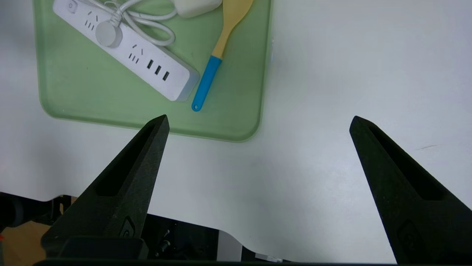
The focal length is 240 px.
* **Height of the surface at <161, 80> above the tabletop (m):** 0.032
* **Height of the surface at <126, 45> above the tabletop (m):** 0.034
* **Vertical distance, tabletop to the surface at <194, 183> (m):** 0.000
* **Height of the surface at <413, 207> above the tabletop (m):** 0.246
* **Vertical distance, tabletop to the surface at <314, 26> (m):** 0.000
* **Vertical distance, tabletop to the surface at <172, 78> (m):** 0.032
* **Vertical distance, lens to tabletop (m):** 0.325
